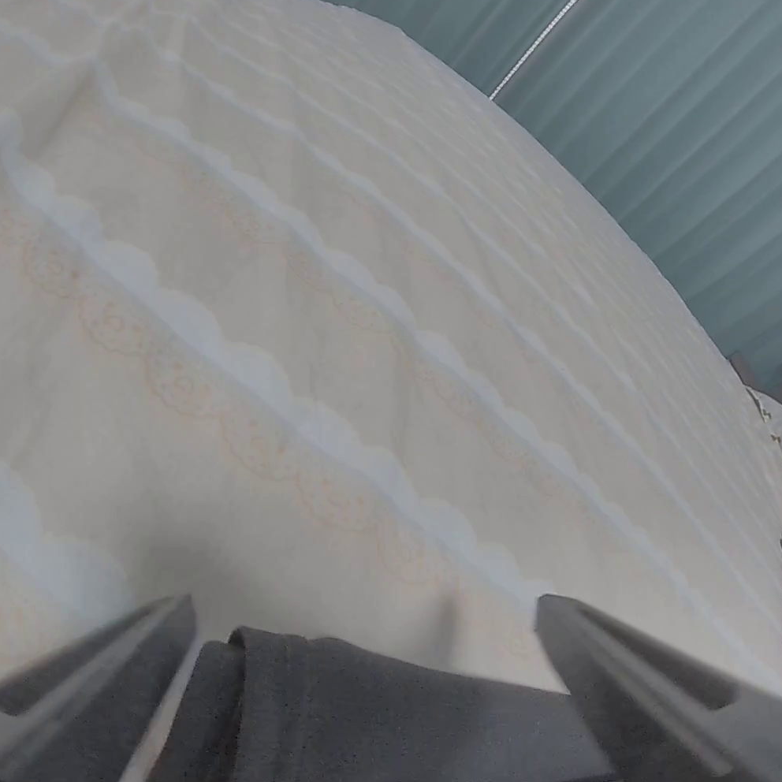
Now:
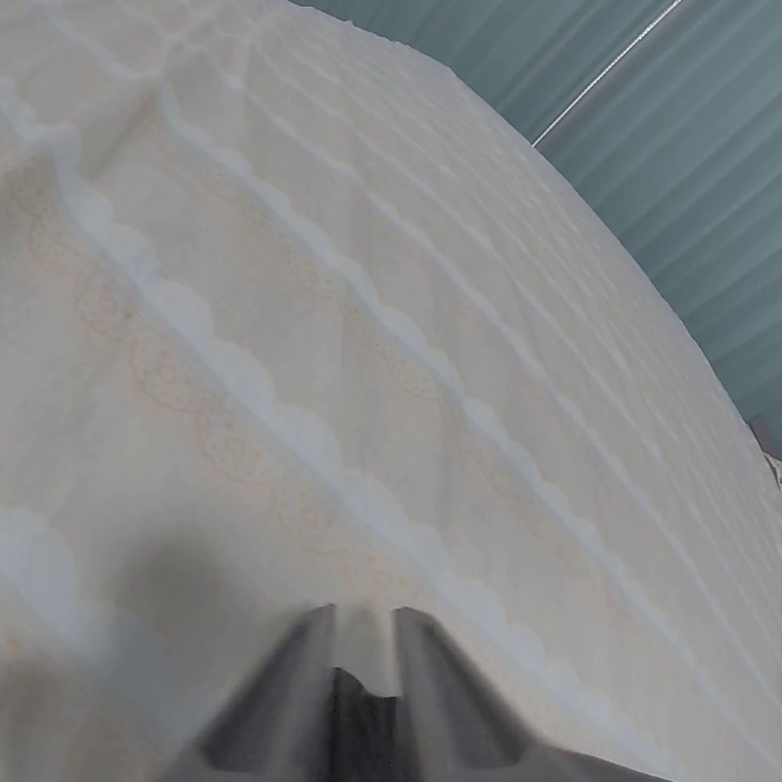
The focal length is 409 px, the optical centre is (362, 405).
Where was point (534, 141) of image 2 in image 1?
[493, 90]
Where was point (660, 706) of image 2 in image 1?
[651, 627]
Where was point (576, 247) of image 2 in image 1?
[537, 190]
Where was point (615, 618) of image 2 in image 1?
[594, 539]
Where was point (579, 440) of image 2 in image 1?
[543, 368]
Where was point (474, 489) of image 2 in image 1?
[432, 415]
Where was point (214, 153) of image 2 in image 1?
[152, 122]
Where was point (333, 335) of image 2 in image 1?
[278, 277]
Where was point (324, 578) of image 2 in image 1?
[280, 501]
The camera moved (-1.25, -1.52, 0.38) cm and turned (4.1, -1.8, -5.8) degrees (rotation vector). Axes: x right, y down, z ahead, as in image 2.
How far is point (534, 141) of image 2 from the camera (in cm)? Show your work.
In image 1: (493, 90)
Lens distortion: too large to triangulate
Estimated depth: about 113.1 cm
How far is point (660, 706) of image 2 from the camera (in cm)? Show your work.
In image 1: (651, 627)
Lens distortion: too large to triangulate
Estimated depth: about 16.2 cm
